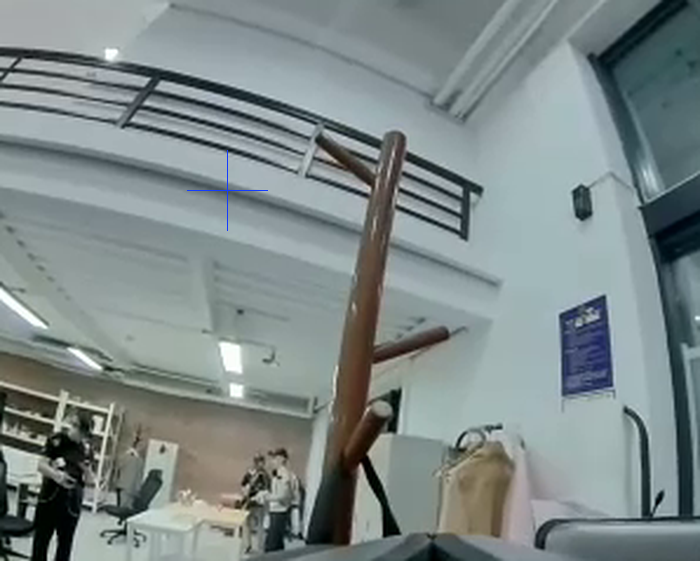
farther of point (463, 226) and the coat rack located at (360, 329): point (463, 226)
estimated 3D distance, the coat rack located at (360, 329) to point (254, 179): 195 cm
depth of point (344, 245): 217 cm
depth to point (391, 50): 337 cm
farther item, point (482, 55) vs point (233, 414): point (233, 414)
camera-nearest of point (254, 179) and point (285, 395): point (254, 179)
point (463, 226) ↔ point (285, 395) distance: 477 cm
